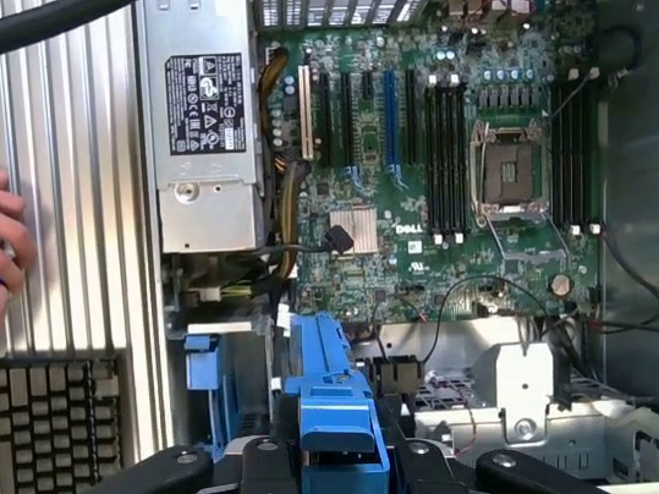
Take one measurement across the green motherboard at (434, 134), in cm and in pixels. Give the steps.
True span ≈ 27.5 cm
Edges: (428, 19), (443, 301)
Span in the image = √((443 - 428)² + (301 - 19)²) = 282 px
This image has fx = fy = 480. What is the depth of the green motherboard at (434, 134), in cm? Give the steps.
Depth = focal length · true span / span in the image = 480 · 27.5 / 282 = 46.8 cm
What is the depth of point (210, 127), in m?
0.317
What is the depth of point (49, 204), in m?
0.487
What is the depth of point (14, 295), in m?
0.487
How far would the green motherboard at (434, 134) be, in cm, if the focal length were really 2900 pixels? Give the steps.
Depth = focal length · true span / span in the image = 2900 · 27.5 / 282 = 282.8 cm
